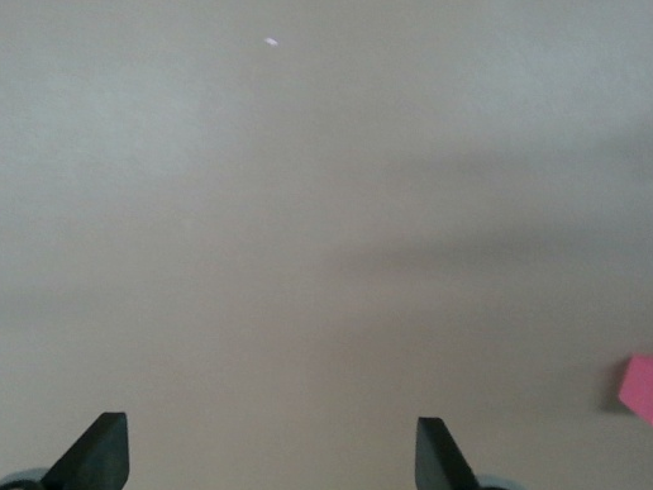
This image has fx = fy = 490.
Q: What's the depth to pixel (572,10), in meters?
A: 0.517 meters
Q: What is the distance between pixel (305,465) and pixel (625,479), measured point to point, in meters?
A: 0.414 meters
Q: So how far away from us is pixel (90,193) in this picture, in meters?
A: 0.528 meters
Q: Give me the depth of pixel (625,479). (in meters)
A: 0.640 meters
